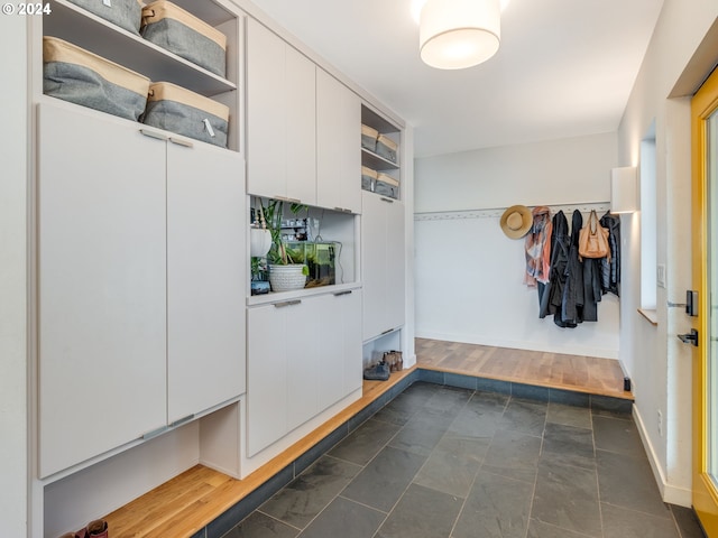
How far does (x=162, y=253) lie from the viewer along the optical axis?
1.50m

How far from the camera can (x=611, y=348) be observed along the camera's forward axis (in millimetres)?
3930

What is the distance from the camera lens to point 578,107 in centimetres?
326

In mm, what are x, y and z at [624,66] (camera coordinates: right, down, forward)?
(1808, -1380, 2553)

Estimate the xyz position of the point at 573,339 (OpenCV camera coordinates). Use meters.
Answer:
(2.35, 0.77, 4.10)

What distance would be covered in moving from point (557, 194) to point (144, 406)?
4.29m

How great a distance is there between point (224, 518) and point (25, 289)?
124cm

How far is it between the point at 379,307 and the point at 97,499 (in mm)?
2111

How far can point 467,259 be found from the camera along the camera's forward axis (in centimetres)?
469

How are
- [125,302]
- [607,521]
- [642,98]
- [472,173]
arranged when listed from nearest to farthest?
[125,302], [607,521], [642,98], [472,173]

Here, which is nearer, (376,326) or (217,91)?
(217,91)

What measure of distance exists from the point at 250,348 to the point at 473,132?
328 cm

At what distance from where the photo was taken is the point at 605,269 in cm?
374

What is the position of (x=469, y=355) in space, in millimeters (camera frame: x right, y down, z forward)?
(1195, 940, 4051)

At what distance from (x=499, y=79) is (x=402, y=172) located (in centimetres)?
113

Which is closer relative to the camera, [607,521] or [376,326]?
[607,521]

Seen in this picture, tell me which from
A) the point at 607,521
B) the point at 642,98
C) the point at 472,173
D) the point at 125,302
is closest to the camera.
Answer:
the point at 125,302

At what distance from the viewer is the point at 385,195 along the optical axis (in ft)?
10.9

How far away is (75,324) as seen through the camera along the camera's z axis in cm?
124

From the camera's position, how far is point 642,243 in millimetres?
2531

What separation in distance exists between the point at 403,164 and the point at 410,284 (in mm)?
1150

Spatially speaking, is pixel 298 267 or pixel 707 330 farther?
pixel 298 267

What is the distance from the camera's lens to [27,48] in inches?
45.5
